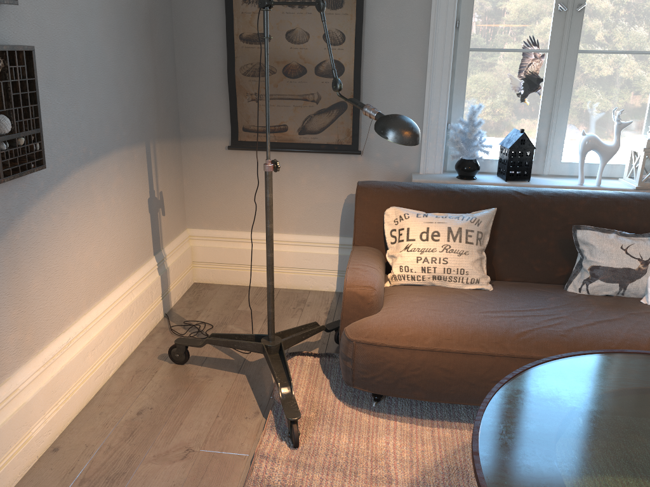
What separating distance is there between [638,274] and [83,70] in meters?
2.49

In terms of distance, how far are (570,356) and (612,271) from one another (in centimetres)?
74

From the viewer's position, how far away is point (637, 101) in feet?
10.0

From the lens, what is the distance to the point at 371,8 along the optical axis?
3029mm

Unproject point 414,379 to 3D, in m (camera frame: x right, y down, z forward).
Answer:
(0.35, 0.54, 2.19)

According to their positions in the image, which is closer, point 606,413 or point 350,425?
point 606,413

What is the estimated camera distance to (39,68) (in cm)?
202

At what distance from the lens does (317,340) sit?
2957 mm

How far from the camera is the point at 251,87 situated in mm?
3203

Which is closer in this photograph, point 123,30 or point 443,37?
point 123,30

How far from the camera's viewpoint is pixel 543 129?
10.3 feet

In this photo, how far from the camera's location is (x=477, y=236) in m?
2.56

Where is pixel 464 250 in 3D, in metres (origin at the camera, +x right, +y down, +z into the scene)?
(0.63, 0.05, 2.53)

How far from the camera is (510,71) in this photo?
3.09 metres

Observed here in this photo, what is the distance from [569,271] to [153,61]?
7.72 feet

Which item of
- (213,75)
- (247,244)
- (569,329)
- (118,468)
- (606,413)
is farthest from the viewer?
(247,244)

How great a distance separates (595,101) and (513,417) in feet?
7.16

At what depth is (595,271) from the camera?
2.47 metres

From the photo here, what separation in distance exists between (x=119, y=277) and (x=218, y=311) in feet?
2.31

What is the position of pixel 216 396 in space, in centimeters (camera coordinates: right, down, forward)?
(-47, 69, 247)

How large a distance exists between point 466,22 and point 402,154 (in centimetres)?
78

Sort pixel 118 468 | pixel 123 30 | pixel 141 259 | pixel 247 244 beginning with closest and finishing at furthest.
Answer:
1. pixel 118 468
2. pixel 123 30
3. pixel 141 259
4. pixel 247 244

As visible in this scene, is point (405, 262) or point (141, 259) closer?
point (405, 262)
